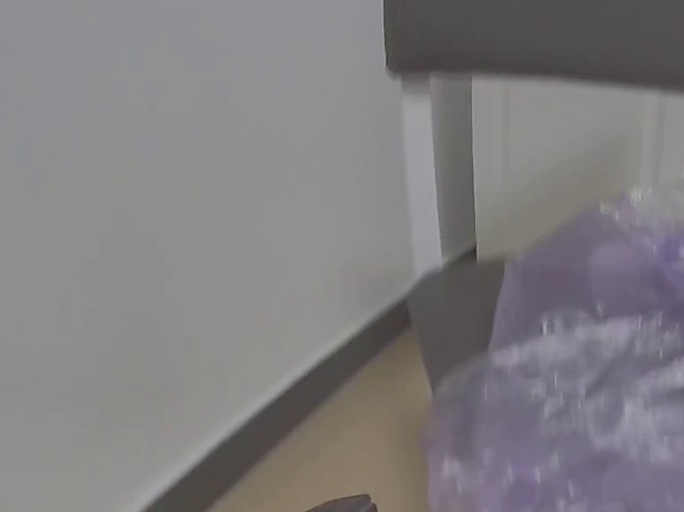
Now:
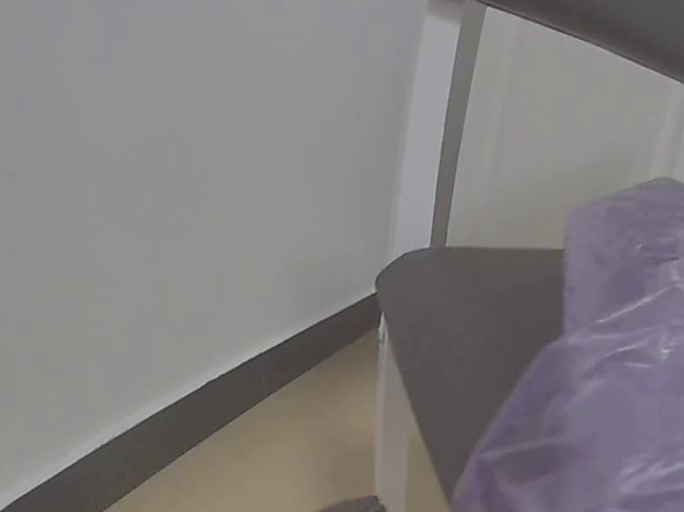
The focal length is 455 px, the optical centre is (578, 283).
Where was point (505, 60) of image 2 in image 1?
hidden
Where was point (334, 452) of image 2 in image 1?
[407, 426]
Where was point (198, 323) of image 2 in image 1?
[279, 337]
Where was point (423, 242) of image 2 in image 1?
[437, 260]
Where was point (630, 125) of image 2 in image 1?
[618, 109]
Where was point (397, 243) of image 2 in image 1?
[417, 260]
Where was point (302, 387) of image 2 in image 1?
[374, 374]
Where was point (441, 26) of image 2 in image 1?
[415, 101]
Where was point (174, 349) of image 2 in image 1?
[263, 362]
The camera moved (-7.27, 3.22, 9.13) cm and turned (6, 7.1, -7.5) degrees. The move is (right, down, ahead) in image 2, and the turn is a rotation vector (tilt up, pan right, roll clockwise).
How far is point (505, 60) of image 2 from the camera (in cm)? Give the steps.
In image 1: hidden, so can't triangulate
Estimated depth: about 67.8 cm
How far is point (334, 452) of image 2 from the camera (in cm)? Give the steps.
In image 1: (407, 426)
Lens distortion: too large to triangulate
Estimated depth: about 63.0 cm
